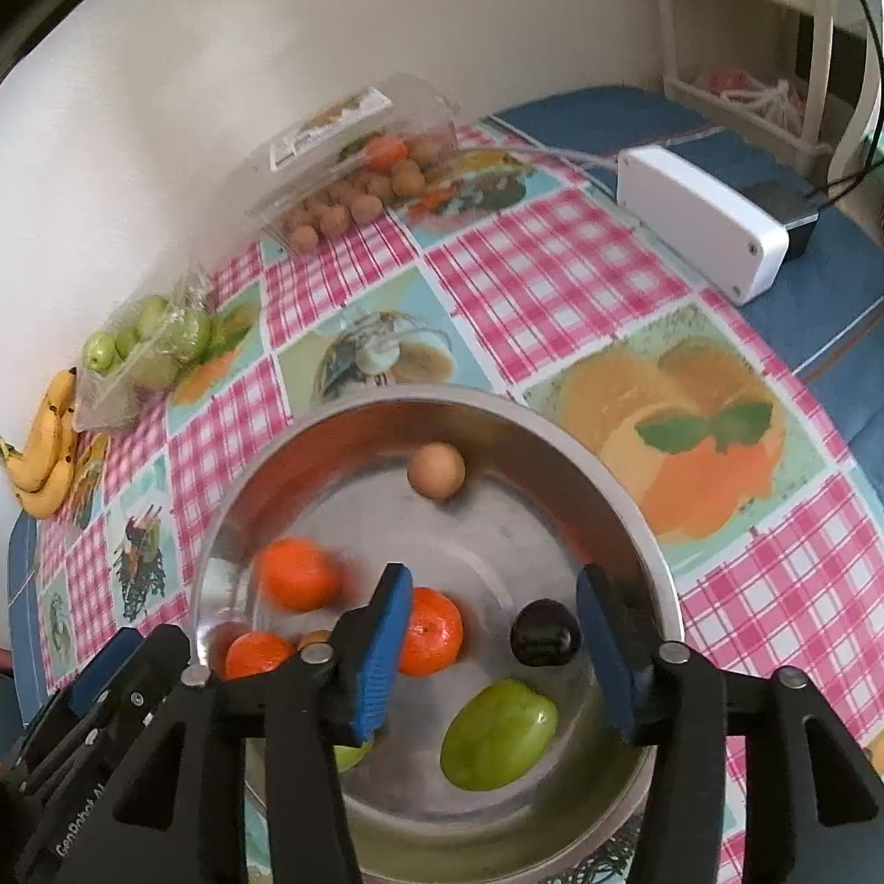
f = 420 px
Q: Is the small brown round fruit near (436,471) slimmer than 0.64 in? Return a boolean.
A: False
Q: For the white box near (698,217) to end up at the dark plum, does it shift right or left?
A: Left.
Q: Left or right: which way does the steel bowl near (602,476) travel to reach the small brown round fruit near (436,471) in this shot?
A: Left.
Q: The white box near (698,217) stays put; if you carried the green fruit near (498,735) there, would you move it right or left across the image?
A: Right.
